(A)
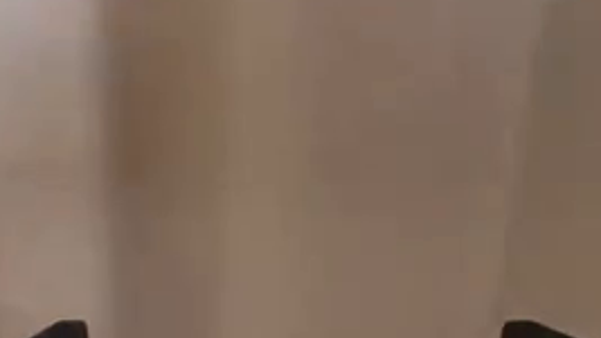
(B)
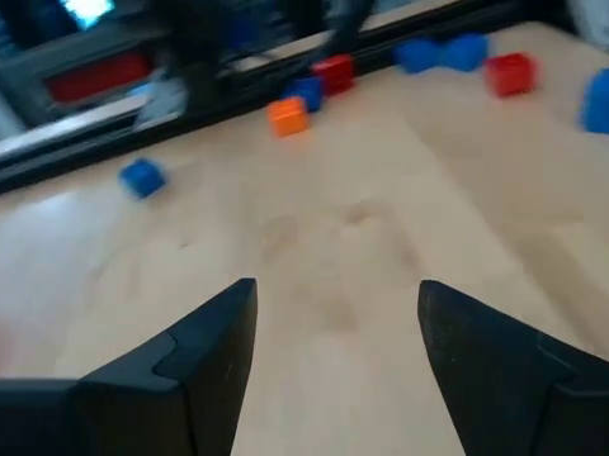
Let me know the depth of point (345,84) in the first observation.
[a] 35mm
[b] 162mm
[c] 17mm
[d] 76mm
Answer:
b
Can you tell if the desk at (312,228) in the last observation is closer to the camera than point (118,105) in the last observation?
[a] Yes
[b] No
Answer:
a
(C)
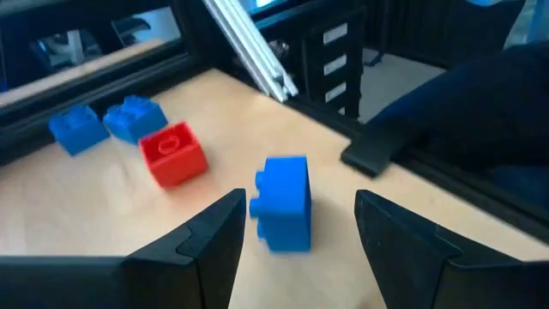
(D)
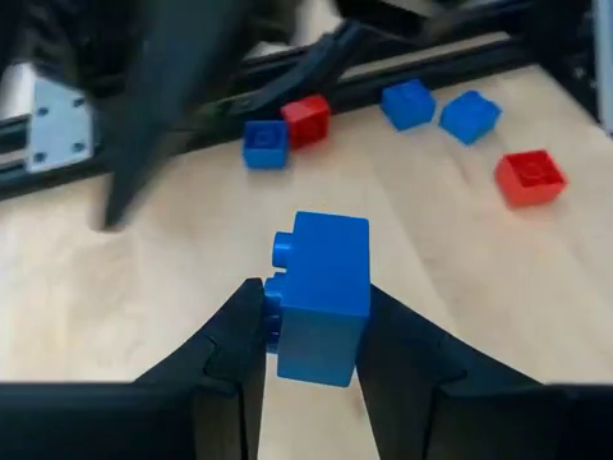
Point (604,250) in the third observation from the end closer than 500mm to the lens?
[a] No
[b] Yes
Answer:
b
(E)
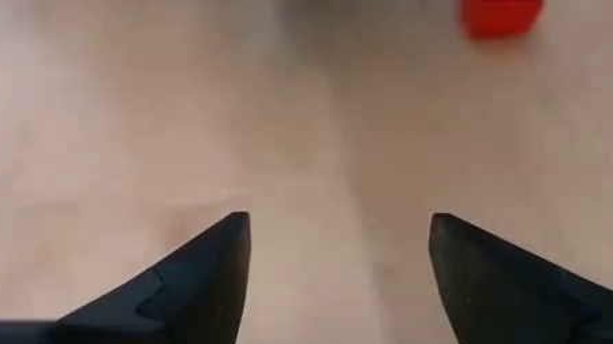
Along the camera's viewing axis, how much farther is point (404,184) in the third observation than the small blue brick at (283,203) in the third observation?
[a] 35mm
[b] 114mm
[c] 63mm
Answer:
a
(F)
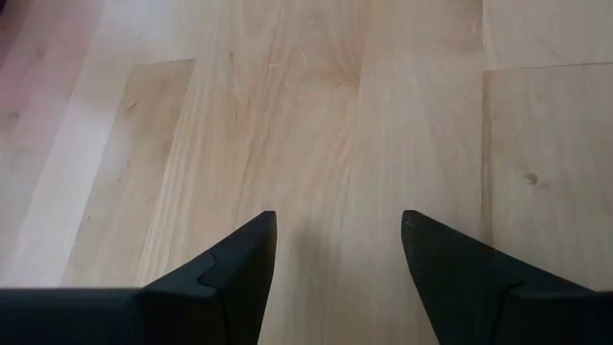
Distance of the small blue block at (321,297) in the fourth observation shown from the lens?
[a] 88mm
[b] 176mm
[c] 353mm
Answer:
a
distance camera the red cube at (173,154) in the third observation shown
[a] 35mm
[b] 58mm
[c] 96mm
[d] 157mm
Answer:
d
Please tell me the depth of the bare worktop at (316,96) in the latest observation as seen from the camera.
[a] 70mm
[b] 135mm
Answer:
b
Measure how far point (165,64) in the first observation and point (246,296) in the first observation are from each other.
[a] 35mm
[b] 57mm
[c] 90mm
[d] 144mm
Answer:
b
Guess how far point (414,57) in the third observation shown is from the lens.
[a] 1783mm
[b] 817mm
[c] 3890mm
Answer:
a
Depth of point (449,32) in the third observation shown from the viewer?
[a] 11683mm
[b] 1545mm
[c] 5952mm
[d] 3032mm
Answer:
b
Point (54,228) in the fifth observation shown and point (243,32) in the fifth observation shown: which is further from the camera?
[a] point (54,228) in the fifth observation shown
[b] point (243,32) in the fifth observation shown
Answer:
b
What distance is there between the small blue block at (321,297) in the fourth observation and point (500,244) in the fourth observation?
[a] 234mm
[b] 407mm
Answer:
a
